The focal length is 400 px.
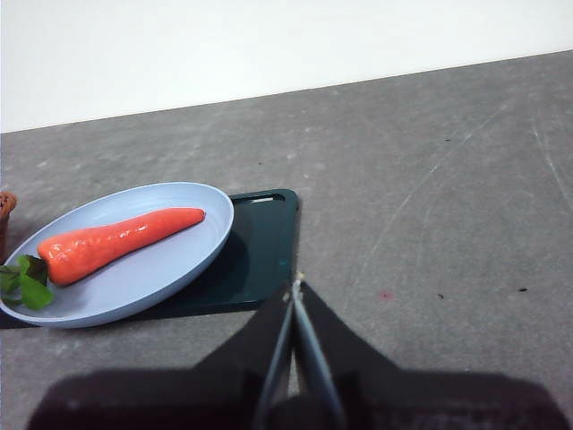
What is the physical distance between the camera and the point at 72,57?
73.2cm

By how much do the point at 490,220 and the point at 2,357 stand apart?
0.39m

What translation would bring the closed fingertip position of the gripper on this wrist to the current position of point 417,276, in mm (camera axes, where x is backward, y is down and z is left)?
(-172, 16, -90)

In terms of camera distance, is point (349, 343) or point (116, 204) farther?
point (116, 204)

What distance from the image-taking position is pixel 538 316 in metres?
0.25

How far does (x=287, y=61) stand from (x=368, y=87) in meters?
0.15

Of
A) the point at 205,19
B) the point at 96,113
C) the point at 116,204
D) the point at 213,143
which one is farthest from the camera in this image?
the point at 96,113

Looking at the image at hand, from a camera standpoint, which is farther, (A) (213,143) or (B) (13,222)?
(A) (213,143)

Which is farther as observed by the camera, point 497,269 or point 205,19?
point 205,19

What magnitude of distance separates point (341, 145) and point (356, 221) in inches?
6.67

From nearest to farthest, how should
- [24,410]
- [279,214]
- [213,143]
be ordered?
[24,410] → [279,214] → [213,143]

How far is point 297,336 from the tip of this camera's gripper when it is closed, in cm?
1.1

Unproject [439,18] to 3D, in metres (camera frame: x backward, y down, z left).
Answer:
(-0.653, -0.315, -0.234)

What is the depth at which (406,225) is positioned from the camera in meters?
0.35

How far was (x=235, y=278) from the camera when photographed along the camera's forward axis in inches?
12.74

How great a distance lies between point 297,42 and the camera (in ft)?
2.26

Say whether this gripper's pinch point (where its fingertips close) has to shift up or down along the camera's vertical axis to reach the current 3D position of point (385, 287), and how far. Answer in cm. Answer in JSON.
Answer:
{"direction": "down", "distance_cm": 2.3}

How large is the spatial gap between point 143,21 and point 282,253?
1.845 feet

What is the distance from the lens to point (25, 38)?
718 millimetres

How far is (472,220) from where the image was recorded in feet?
1.11

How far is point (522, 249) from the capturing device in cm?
29.9

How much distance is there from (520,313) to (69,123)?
837 millimetres

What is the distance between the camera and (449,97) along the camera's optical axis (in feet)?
1.91

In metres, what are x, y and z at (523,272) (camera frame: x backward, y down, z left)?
(-0.280, 0.041, -0.159)

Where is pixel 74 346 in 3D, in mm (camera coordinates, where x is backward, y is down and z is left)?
(-296, 97, 160)

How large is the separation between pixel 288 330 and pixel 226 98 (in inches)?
27.56

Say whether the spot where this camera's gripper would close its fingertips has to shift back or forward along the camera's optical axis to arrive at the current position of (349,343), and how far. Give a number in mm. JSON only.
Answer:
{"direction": "back", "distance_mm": 34}
